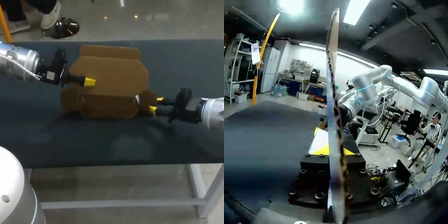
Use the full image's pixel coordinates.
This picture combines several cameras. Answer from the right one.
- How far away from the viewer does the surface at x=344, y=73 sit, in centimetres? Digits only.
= 464.1
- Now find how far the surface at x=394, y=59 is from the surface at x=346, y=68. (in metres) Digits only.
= 2.653
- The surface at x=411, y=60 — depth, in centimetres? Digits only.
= 300.6
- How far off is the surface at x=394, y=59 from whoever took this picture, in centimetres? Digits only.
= 388.2
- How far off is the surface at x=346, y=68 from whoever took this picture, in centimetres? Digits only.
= 459.0
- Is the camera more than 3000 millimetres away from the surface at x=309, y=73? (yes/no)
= yes
